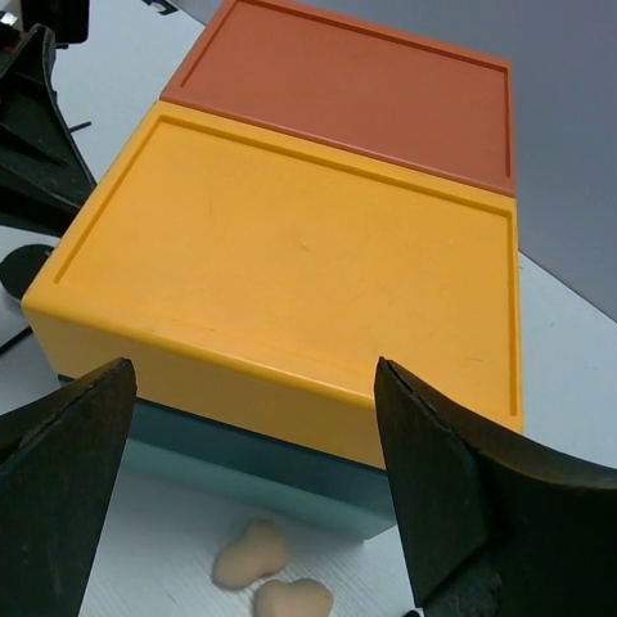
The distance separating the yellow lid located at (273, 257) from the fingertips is 11.6 cm.
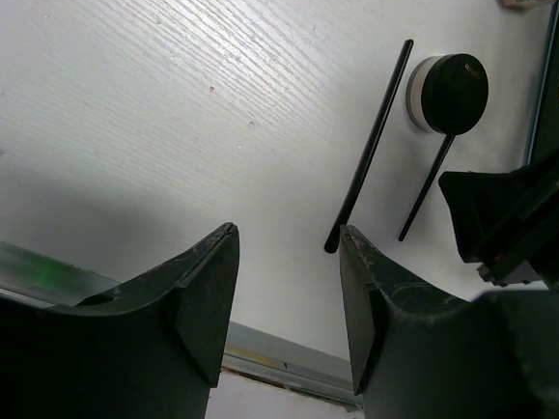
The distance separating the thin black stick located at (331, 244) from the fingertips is 16.0 cm.
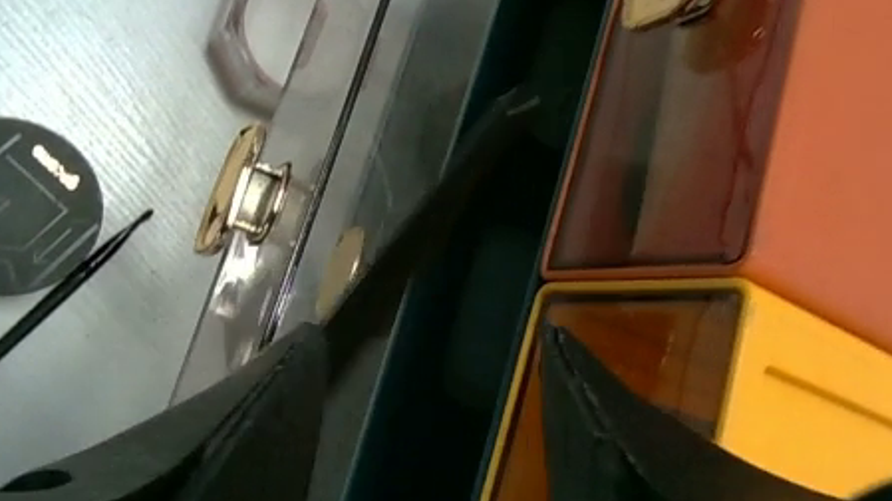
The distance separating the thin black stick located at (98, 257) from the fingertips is 20.7 cm.
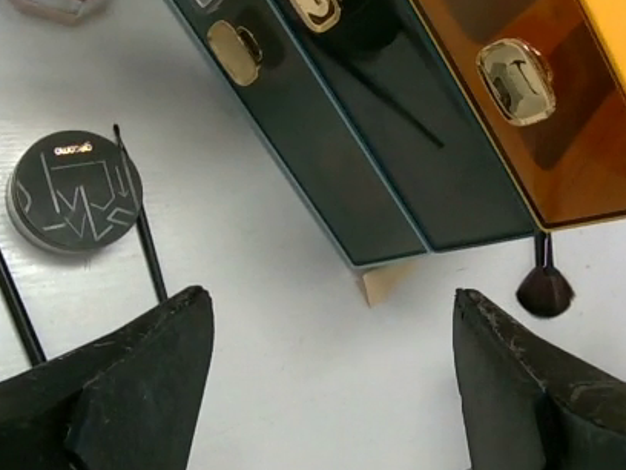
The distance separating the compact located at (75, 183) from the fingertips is 20.7 cm.
